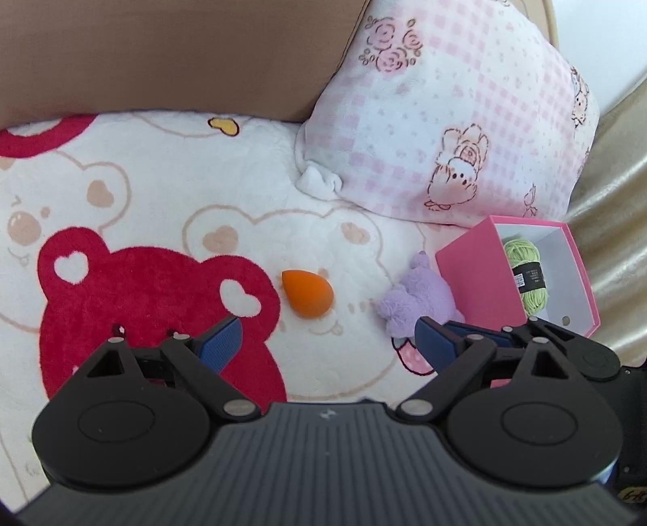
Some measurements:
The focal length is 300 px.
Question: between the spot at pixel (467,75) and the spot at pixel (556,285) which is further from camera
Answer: the spot at pixel (556,285)

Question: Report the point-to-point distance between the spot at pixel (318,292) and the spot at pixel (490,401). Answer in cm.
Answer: 22.3cm

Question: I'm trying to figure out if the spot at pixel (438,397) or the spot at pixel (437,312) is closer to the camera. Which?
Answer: the spot at pixel (438,397)

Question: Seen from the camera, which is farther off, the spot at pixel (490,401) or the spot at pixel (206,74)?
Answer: the spot at pixel (206,74)

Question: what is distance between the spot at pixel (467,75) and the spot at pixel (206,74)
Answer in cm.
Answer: 31.6cm

